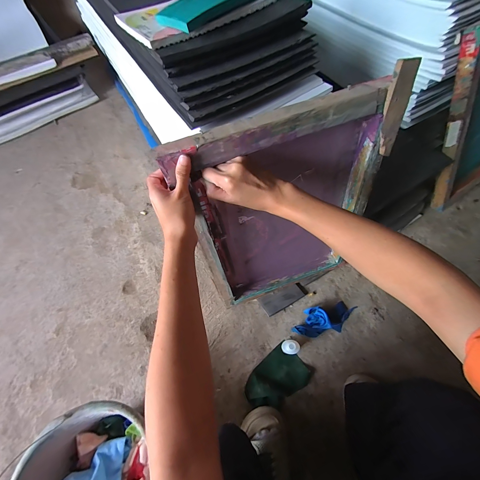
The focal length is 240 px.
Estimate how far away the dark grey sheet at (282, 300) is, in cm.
65.5
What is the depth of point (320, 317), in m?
0.590
